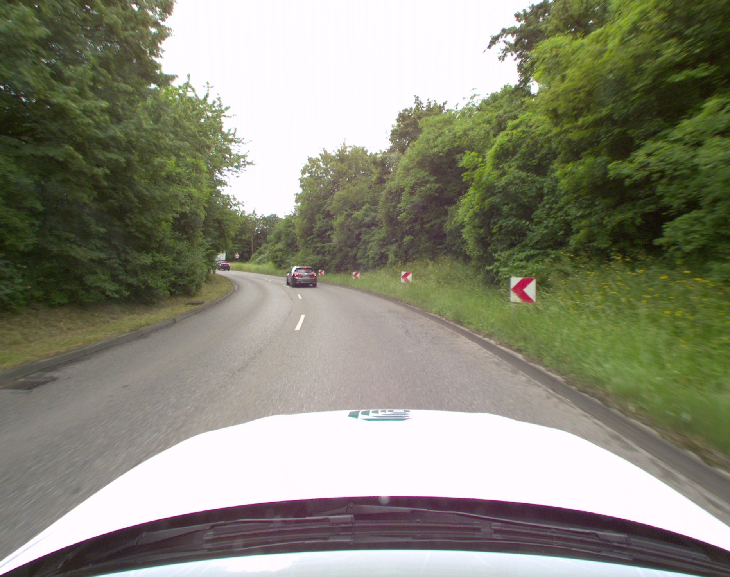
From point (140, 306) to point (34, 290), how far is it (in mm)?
3824

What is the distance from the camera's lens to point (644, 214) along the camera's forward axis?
936 centimetres

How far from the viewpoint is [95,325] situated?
9684 millimetres

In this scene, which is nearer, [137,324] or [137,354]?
[137,354]

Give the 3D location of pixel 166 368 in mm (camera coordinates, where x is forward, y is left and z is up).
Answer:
(6118, 3103, -1224)

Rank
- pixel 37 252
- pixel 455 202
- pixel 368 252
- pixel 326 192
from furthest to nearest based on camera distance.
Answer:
1. pixel 326 192
2. pixel 368 252
3. pixel 455 202
4. pixel 37 252

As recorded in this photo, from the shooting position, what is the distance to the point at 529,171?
1264 centimetres

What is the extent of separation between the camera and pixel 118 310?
11371mm

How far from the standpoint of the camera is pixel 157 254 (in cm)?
1260

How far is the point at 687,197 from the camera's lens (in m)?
6.55

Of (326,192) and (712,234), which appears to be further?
(326,192)

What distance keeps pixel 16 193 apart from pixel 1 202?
292 millimetres

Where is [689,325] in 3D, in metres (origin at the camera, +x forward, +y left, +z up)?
(5.55, -4.83, -0.53)

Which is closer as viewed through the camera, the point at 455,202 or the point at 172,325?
the point at 172,325

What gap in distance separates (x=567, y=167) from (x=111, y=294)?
1236 centimetres

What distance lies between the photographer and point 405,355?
21.8ft

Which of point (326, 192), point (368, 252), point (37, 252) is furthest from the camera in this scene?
point (326, 192)

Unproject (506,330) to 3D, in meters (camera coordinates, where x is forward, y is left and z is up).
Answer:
(6.63, -2.49, -0.72)

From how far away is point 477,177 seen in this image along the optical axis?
1237 cm

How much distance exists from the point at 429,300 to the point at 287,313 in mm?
4791

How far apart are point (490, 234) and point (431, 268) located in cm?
469

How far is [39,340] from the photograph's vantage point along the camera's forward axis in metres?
7.69

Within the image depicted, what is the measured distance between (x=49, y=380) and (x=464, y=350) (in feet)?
21.0
